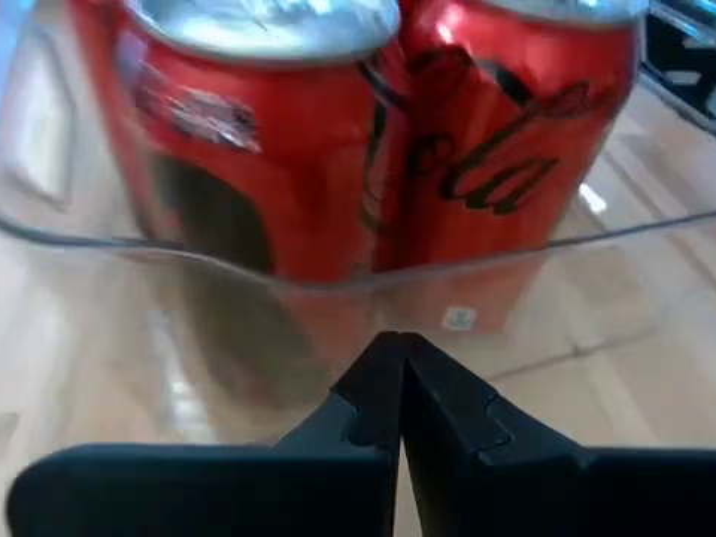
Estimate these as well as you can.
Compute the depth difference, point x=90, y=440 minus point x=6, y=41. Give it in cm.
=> -18.2 cm
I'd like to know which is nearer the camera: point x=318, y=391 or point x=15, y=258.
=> point x=318, y=391
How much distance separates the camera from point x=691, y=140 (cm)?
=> 34.7 cm
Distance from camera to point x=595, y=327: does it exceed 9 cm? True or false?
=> true
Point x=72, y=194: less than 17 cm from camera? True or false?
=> false
